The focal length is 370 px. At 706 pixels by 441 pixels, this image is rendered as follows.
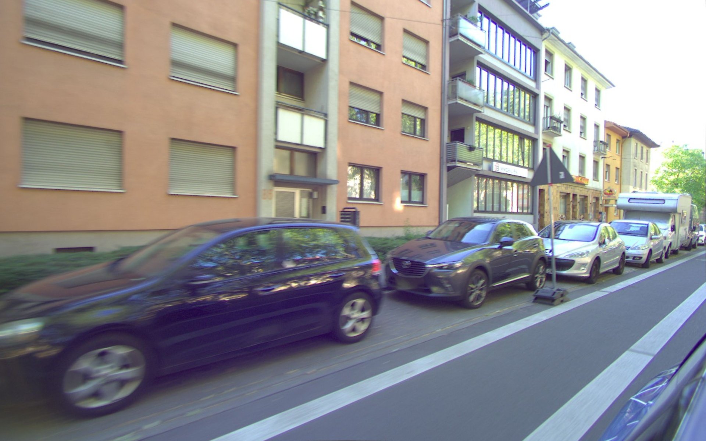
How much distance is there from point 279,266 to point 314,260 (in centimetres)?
83

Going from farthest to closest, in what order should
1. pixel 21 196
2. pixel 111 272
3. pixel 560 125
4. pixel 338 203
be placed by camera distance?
pixel 560 125
pixel 338 203
pixel 21 196
pixel 111 272

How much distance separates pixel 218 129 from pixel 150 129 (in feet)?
5.58

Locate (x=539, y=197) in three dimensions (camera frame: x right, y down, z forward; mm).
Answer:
(12388, -1150, 23687)

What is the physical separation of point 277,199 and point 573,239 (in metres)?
8.49

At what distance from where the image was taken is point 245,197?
1072 centimetres

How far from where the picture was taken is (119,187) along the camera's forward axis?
880 cm

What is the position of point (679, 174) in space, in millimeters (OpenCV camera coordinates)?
(53026, -6492, 58466)

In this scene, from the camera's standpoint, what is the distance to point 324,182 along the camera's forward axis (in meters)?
12.5

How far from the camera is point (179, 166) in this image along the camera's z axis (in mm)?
9681

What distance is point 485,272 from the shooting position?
20.7 ft

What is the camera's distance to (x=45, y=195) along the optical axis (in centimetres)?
779

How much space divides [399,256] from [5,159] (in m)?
8.09

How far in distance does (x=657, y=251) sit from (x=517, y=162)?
33.9ft

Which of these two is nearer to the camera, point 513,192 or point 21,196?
point 21,196

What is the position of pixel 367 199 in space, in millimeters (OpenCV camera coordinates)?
(717, -599, 13808)

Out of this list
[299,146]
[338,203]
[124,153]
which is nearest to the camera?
[124,153]

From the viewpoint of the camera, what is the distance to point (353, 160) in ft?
43.9

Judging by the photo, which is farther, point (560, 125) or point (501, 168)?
point (560, 125)

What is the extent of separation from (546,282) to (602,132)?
31.4 metres

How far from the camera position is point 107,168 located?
864 cm

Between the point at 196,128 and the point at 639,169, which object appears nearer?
the point at 196,128

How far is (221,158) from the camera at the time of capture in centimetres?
1041
